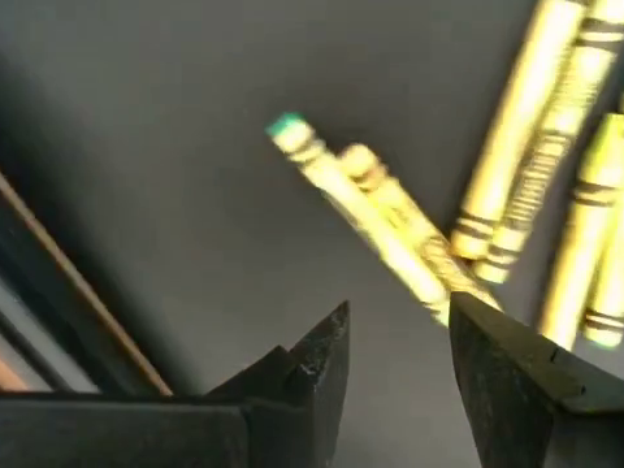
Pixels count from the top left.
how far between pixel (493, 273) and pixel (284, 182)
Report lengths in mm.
about 71 mm
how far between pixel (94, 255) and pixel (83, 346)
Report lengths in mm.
about 30 mm
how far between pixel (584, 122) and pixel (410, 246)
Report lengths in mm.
about 61 mm
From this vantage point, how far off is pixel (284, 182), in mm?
about 128 mm
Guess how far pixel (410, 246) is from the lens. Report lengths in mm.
about 123 mm
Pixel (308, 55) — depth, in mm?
about 112 mm
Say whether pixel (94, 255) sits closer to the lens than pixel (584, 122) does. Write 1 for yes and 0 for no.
0
